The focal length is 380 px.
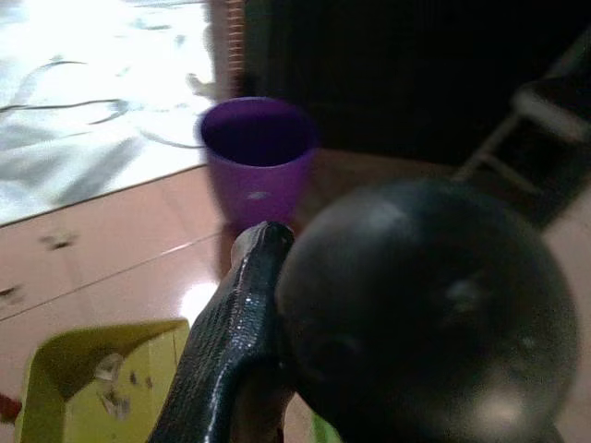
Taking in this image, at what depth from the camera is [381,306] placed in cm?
6.5

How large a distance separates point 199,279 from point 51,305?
0.336 metres

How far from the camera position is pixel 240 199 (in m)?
0.881

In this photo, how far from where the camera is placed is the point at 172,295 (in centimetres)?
90.9

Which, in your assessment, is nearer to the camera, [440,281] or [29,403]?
[440,281]

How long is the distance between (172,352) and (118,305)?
7.18 inches

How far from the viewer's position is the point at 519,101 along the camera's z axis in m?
0.929

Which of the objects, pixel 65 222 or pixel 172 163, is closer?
pixel 65 222

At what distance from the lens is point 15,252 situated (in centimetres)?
93.4

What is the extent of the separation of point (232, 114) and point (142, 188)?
0.382 m

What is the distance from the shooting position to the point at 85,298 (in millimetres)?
882

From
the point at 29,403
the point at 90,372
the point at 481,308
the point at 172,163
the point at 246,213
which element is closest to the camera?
the point at 481,308

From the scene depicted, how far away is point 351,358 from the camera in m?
0.066

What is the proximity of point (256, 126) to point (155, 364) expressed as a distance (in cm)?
61.0

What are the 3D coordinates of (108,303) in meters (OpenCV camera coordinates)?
(-0.439, 0.207, 0.880)

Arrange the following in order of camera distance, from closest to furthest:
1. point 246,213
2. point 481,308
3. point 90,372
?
point 481,308 → point 90,372 → point 246,213

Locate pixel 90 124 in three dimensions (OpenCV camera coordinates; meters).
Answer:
(-0.703, -0.312, 1.284)

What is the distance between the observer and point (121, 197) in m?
1.087

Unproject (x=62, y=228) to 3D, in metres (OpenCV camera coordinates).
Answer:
(-0.619, 0.036, 0.995)

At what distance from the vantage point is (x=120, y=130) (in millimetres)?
1280

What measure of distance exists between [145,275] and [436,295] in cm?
96.7

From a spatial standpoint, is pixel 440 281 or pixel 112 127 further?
pixel 112 127

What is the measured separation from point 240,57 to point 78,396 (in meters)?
0.928
